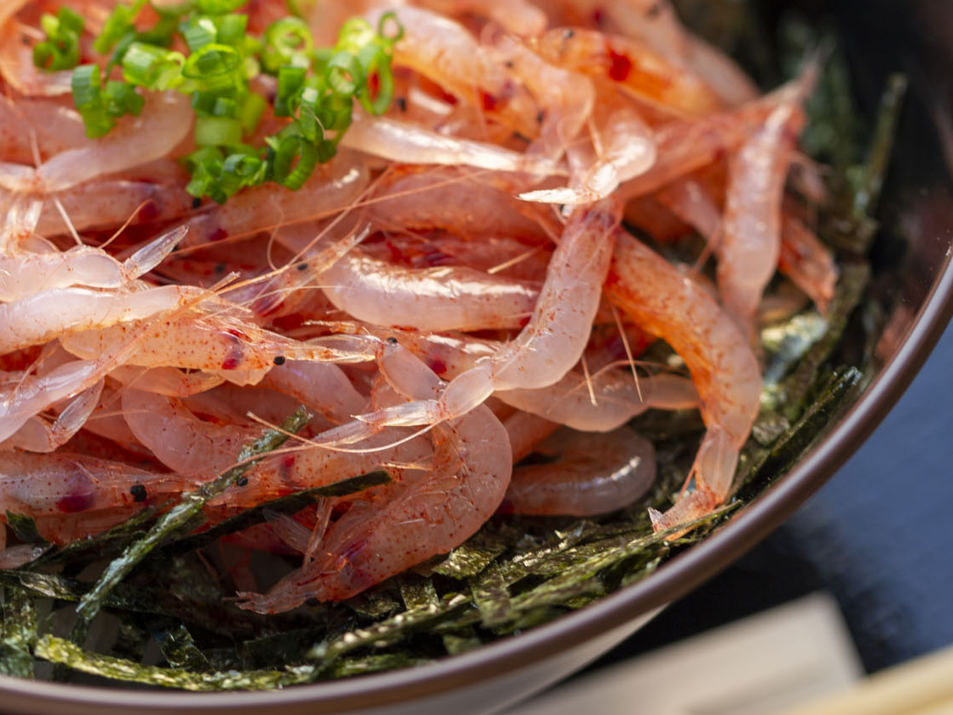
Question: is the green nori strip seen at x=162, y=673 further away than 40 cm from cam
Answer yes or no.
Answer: No

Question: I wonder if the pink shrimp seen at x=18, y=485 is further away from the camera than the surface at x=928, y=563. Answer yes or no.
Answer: No

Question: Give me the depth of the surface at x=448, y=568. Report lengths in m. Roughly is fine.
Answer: 0.24 m

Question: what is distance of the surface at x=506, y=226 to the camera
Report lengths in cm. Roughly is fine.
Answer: 25 cm

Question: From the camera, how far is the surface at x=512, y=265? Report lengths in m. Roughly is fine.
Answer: 0.25 m

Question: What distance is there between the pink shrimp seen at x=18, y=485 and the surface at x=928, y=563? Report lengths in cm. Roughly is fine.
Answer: 11 cm

